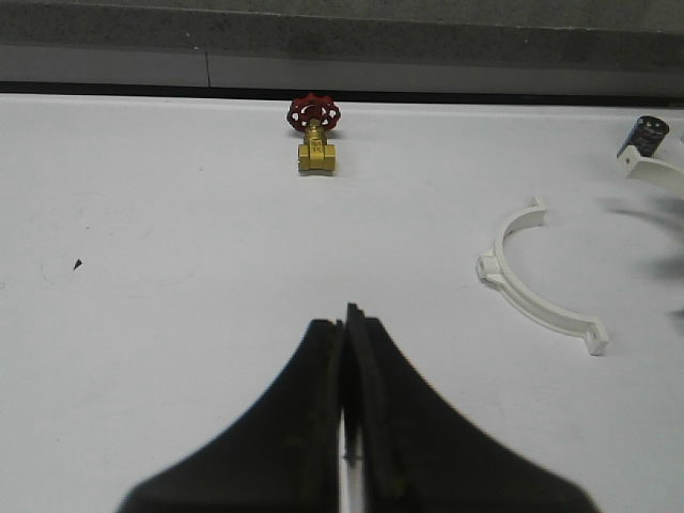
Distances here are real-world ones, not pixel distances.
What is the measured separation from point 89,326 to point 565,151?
1.542ft

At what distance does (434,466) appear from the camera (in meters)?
0.065

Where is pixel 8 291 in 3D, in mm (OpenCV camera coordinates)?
(-240, 42, 378)

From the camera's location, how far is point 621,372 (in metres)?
0.372

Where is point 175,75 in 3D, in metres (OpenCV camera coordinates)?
(-0.174, -0.164, 0.548)

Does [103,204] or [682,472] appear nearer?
[682,472]

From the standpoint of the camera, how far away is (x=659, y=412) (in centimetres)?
35.3

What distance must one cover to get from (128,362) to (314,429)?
0.311 metres

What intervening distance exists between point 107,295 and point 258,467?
357 millimetres

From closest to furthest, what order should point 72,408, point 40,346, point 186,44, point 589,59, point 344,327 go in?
point 344,327 < point 72,408 < point 40,346 < point 186,44 < point 589,59

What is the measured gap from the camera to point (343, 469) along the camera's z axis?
0.748ft

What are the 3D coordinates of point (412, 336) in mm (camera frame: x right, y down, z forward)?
(50, 75, 381)

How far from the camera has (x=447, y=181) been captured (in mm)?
503

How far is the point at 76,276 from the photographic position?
0.392 metres

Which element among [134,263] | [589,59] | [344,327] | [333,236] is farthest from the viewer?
[589,59]

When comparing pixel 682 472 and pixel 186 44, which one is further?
pixel 186 44

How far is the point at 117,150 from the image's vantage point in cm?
49.3

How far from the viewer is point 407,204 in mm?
477

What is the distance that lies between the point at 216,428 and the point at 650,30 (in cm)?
56.5

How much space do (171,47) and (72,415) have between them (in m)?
0.356

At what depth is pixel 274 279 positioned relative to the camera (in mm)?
406

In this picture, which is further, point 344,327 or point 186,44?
point 186,44

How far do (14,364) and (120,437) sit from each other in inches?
3.57
